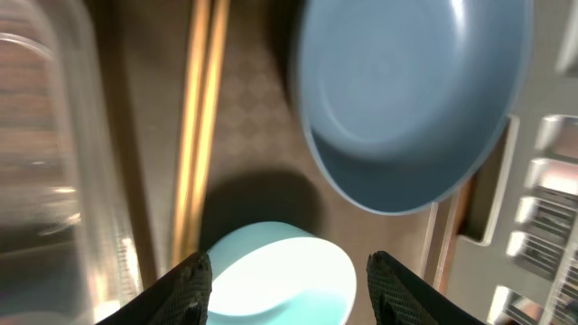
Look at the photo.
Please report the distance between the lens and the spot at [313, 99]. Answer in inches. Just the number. 8.1
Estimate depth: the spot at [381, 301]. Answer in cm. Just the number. 8.4
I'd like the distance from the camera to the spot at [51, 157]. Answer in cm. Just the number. 14.8
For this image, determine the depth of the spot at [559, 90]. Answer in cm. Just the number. 24.6
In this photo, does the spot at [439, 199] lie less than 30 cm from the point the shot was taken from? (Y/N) Y
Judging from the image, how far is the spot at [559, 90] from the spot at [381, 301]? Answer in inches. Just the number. 10.9
